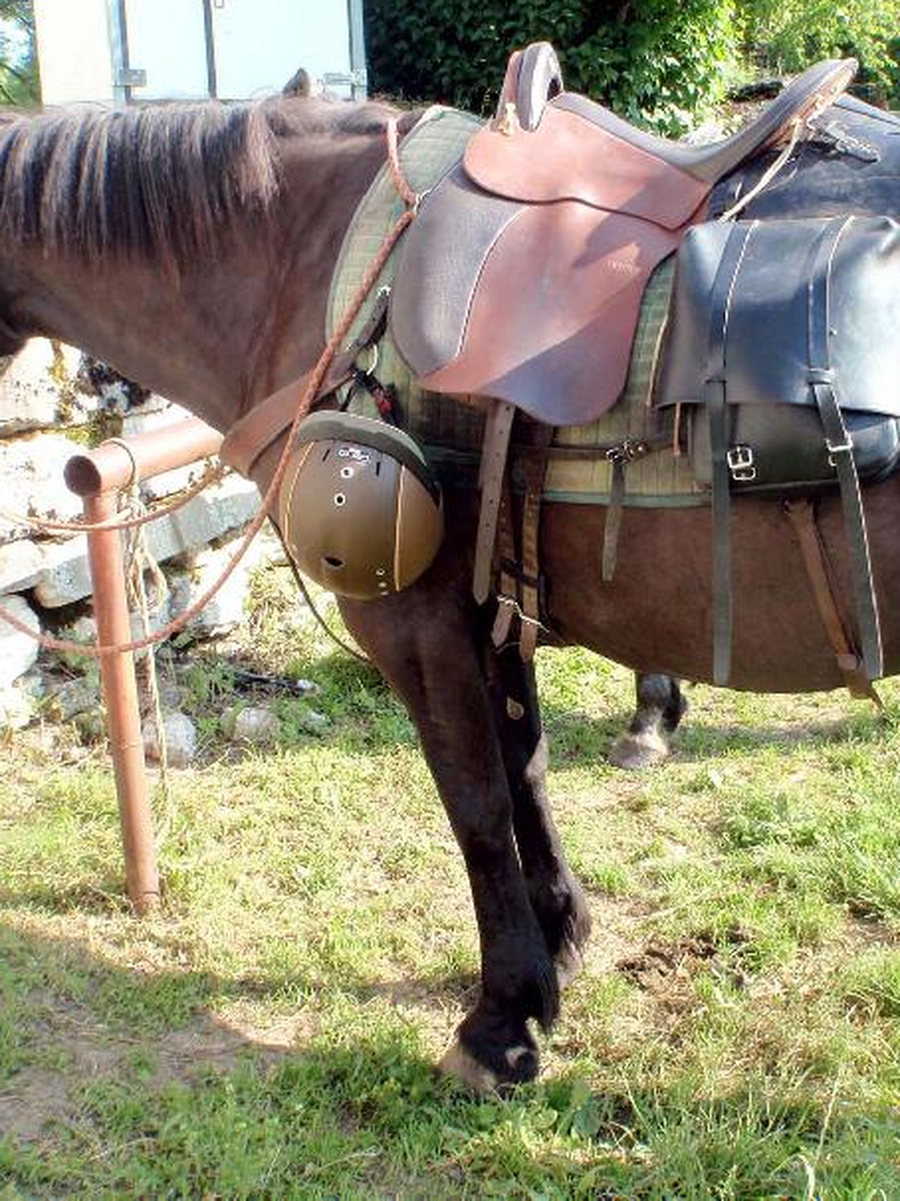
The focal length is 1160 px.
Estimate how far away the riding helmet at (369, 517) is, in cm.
198.7
